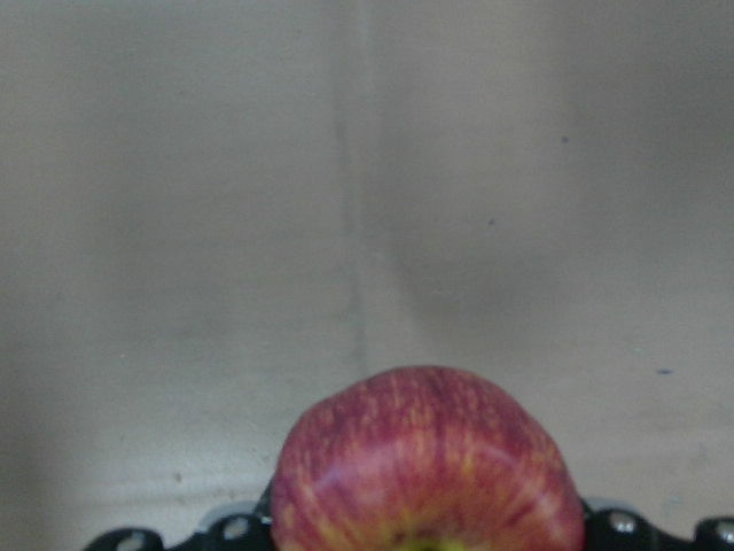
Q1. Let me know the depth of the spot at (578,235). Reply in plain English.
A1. Along the camera's viewing axis, the spot at (578,235) is 0.229m out.

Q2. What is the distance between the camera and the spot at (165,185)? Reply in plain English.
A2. The distance between the lens and the spot at (165,185) is 0.230m.

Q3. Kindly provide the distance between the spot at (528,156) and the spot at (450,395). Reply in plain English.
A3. In the real scene, the spot at (528,156) and the spot at (450,395) are separated by 0.141m, point to point.

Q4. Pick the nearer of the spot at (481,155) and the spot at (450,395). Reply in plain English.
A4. Of the spot at (481,155) and the spot at (450,395), the camera is closer to the spot at (450,395).

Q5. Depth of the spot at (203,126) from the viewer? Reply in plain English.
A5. Along the camera's viewing axis, the spot at (203,126) is 0.229m out.

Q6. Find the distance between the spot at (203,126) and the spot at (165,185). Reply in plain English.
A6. The Euclidean distance from the spot at (203,126) to the spot at (165,185) measures 0.030m.

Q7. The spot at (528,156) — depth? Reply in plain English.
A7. Looking through the camera, the spot at (528,156) is about 0.228m away.

